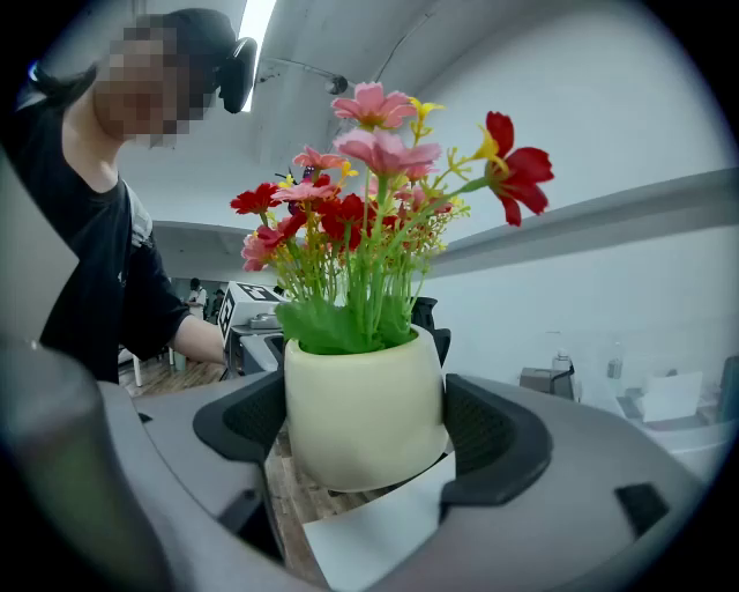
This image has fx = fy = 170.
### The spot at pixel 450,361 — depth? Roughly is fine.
Around 101 centimeters

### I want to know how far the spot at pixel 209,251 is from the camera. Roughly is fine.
Around 361 centimeters

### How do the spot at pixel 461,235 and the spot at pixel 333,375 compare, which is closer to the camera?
The spot at pixel 333,375

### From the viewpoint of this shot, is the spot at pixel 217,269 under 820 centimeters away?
Yes

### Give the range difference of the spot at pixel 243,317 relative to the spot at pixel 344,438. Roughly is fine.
Around 13 centimeters

